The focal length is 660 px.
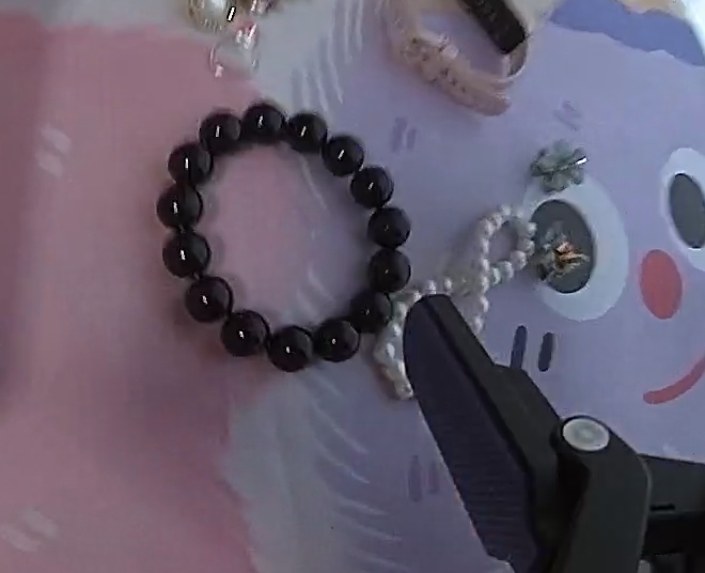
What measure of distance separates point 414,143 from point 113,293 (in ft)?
0.422

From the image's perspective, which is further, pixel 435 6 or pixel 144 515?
pixel 435 6

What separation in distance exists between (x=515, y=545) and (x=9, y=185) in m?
0.183

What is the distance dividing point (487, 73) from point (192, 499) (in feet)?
0.686

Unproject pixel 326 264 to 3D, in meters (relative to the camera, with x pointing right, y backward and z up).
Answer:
(-0.009, -0.230, 0.008)

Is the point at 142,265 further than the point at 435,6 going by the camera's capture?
No

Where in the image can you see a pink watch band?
[460, 33]

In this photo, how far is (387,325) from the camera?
0.229 m

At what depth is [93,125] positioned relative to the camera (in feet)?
0.669

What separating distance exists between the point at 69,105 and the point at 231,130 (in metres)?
0.057

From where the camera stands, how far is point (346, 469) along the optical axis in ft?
0.721

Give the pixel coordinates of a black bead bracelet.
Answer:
[284,236]

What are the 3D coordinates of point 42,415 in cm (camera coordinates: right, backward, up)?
(-9.1, -18.3, -4.3)

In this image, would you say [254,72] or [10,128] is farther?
[254,72]

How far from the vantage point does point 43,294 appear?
188 mm

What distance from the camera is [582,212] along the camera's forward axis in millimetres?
284

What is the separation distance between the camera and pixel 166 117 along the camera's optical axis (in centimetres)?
21.5

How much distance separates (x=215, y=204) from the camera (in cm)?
21.7

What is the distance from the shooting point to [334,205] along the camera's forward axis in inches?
9.25
